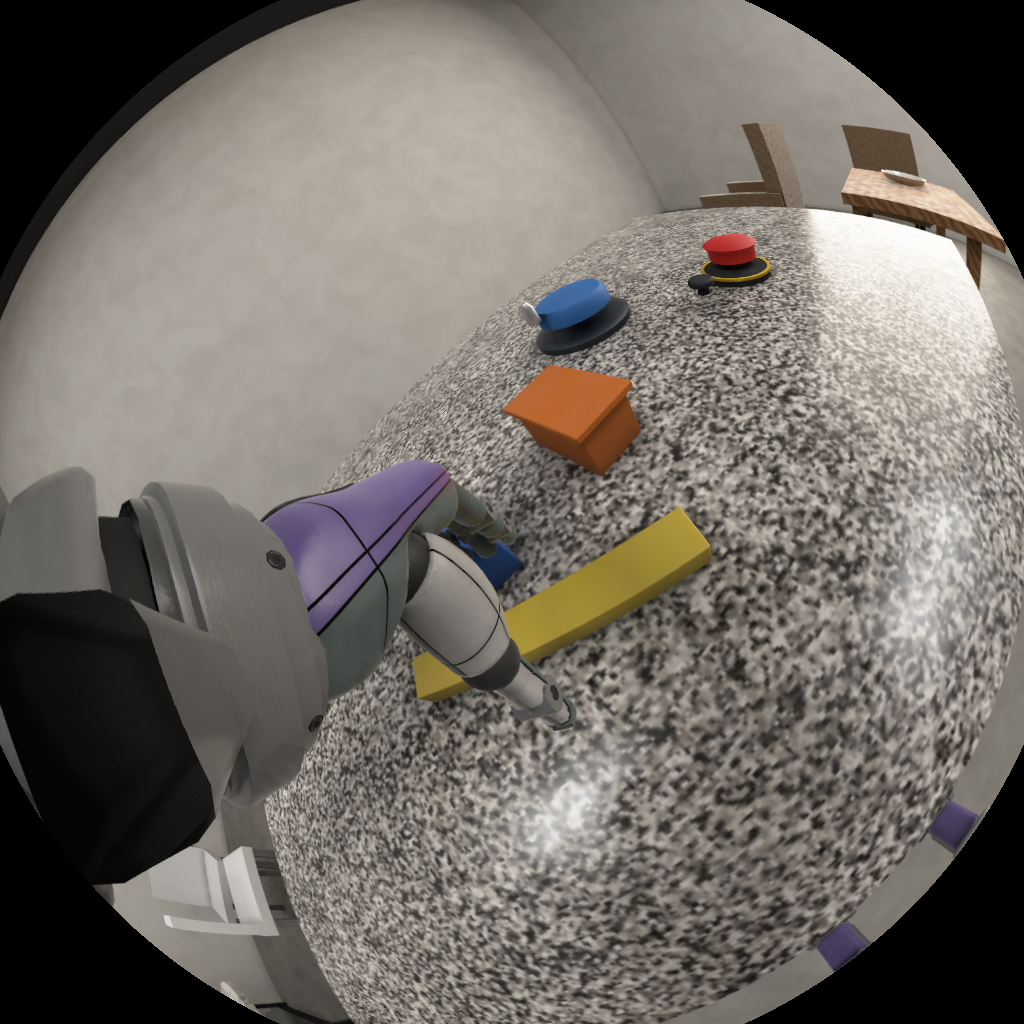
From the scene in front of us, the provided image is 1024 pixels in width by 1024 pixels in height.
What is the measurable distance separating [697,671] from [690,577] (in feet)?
0.20

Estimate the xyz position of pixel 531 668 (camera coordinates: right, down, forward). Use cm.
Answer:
(0.7, 5.8, 11.6)

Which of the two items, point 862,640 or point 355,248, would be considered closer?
point 862,640

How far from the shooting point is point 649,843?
11.4 centimetres

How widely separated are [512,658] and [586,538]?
0.17 metres

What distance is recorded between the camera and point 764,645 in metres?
0.15

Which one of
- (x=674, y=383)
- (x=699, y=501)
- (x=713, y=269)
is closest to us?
(x=699, y=501)

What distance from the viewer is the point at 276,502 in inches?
107.01

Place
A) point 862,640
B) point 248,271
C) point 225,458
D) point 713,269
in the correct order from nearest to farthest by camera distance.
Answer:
point 862,640, point 713,269, point 248,271, point 225,458

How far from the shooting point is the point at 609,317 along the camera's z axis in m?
0.41

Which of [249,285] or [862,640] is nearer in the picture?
[862,640]

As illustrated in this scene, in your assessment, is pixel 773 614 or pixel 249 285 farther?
pixel 249 285

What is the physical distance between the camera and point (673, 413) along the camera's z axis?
279 millimetres

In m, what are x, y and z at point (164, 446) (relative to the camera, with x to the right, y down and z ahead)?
(-3.118, -0.588, 1.850)

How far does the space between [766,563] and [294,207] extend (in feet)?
11.68

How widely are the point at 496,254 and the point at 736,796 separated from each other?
3788mm

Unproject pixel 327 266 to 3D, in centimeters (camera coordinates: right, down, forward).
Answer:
(-156.5, -208.2, 204.2)

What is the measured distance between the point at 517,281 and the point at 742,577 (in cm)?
370.5

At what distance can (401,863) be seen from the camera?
0.16 metres

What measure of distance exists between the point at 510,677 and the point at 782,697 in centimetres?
15.9

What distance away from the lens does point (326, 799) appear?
235 mm

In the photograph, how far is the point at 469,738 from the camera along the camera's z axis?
0.703ft

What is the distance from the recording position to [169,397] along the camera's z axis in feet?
5.66
